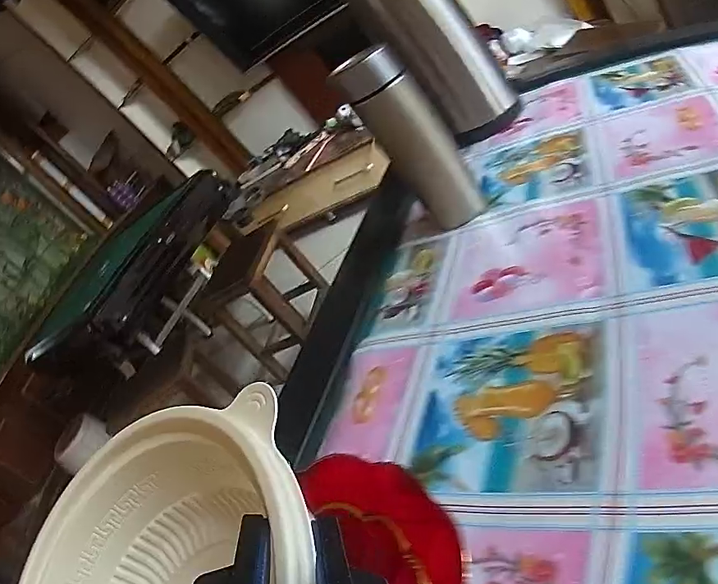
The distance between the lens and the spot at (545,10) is 204.7 cm.
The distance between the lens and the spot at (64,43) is 254.2 cm.
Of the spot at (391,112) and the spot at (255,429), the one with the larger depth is the spot at (391,112).
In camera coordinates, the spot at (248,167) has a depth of 307.0 cm.
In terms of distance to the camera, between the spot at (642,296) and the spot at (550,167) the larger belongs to the spot at (550,167).
